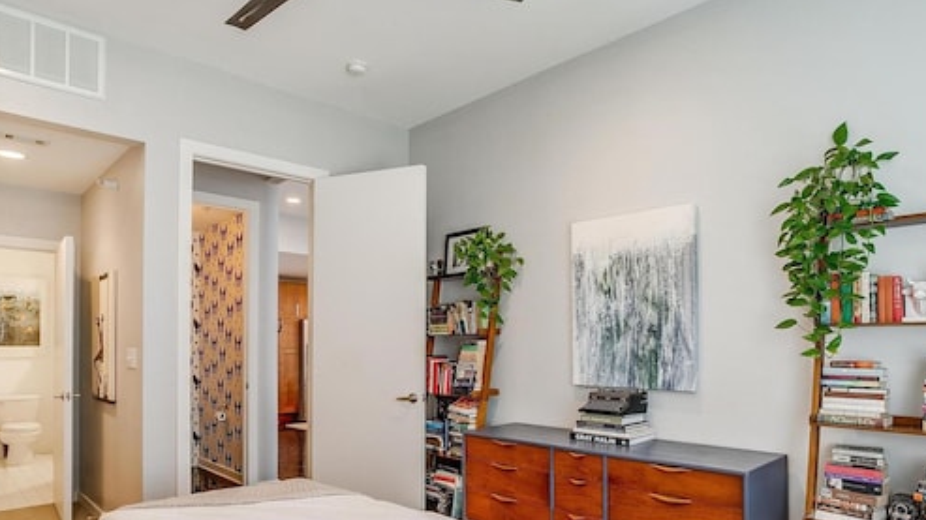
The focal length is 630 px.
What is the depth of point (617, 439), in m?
2.945
